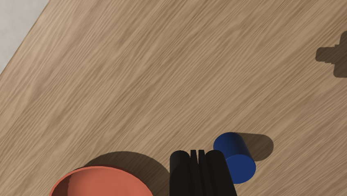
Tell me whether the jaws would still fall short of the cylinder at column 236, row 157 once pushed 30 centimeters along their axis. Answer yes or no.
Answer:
no
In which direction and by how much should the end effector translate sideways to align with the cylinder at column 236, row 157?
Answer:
Around 0.06 meters to the right.
